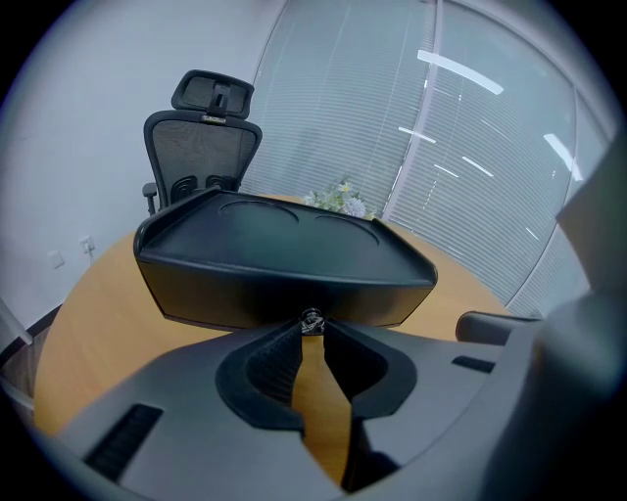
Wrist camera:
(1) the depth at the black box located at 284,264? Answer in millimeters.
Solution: The black box located at 284,264 sits about 97 millimeters away.
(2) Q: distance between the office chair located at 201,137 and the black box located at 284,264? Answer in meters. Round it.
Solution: ~0.68 meters
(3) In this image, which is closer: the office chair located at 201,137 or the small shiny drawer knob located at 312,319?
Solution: Going with the small shiny drawer knob.
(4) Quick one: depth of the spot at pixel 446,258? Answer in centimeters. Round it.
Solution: I'd estimate 45 centimeters.
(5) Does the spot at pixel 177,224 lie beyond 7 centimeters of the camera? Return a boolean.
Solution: True
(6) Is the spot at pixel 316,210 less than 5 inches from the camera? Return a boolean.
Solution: False
